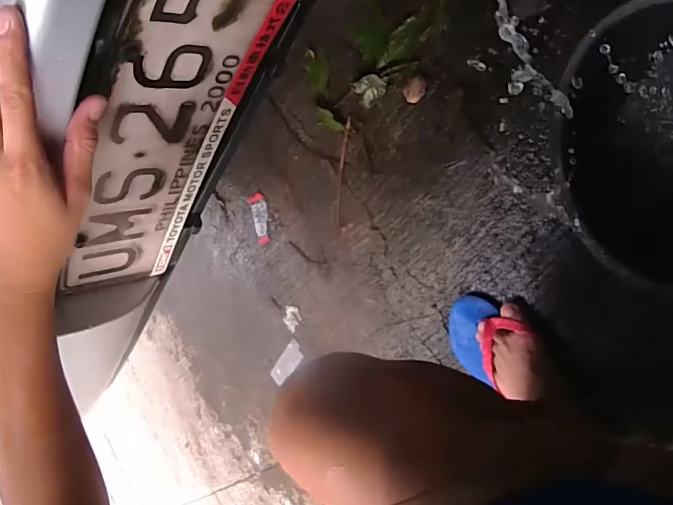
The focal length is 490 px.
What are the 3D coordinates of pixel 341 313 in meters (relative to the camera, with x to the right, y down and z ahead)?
(0.009, 0.120, 0.965)

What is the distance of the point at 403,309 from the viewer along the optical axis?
852 millimetres

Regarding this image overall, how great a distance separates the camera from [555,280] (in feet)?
2.197

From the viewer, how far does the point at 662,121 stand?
0.440 m

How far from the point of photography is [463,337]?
75.0 centimetres

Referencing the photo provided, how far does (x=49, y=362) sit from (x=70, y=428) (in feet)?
0.182

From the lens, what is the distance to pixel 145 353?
5.396ft

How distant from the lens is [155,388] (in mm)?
1634

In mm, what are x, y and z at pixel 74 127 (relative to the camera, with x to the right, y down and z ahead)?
(-164, -75, 267)

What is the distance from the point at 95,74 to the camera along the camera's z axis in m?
0.312

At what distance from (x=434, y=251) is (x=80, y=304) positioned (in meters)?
0.539

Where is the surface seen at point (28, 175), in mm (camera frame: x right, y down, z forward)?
(-175, -40, 235)

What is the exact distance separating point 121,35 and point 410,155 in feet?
1.859

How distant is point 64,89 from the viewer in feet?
0.798

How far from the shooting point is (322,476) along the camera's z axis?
38.7cm
